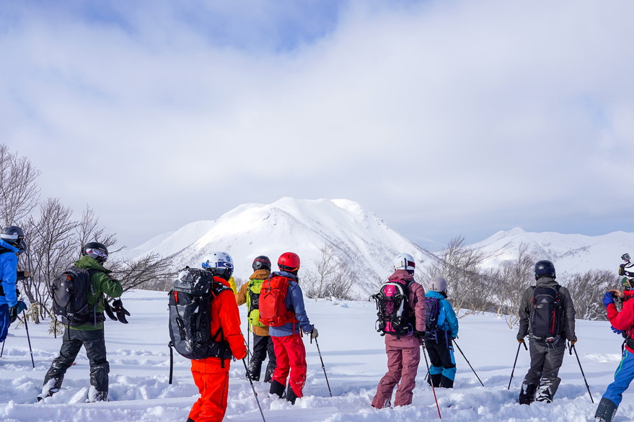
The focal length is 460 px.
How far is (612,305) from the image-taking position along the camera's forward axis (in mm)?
5411

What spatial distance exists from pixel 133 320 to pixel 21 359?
7.09m

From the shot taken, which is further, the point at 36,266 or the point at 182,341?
the point at 36,266

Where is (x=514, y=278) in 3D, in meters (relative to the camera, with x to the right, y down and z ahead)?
(10.51, 3.63, 24.36)

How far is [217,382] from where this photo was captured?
4327 millimetres

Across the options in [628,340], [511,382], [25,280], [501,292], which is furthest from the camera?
[501,292]

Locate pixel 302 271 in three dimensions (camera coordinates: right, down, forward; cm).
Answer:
(-184, 800, 5962)

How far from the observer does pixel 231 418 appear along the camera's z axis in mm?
4972

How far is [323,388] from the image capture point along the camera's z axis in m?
6.83

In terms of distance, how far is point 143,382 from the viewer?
6.42 m

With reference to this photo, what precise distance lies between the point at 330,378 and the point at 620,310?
4.36m

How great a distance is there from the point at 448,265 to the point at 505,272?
4.74 m

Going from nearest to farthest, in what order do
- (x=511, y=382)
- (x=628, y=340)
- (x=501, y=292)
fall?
(x=628, y=340)
(x=511, y=382)
(x=501, y=292)

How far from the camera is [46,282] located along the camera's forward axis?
494 inches

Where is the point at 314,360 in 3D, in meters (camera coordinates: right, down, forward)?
(-0.04, 3.04, 9.29)

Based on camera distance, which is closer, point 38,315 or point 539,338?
point 539,338

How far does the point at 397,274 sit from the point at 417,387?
227 cm

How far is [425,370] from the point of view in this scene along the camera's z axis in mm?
8219

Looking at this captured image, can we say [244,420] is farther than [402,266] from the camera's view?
No

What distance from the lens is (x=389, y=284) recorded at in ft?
19.2

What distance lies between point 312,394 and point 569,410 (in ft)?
10.8

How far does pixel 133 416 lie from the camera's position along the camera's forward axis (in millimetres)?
4920

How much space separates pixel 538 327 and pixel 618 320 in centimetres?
100
